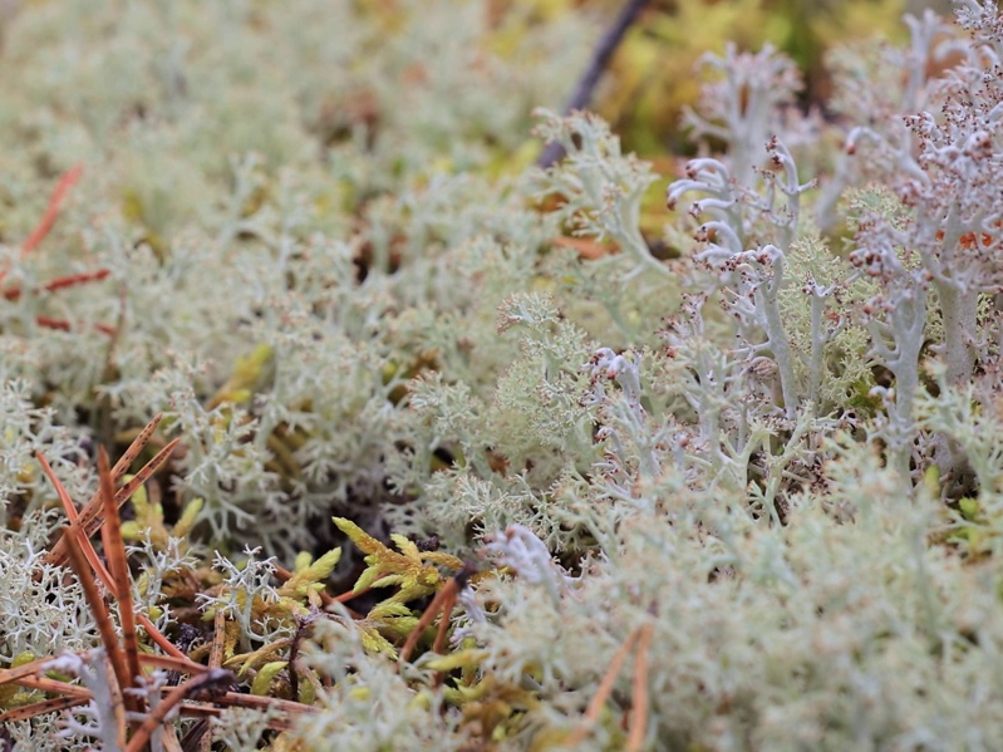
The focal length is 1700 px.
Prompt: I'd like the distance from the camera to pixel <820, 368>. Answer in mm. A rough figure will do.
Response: 217 millimeters

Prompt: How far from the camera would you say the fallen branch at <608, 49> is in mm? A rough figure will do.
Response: 315 millimeters

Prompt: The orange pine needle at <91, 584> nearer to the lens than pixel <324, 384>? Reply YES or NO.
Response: YES

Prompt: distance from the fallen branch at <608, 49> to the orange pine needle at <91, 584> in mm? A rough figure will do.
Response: 155 millimeters

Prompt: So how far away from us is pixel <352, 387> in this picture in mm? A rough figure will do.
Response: 241 millimeters

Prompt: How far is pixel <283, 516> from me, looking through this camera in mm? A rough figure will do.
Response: 243 millimeters

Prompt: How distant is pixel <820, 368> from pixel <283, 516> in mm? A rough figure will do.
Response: 81 millimeters

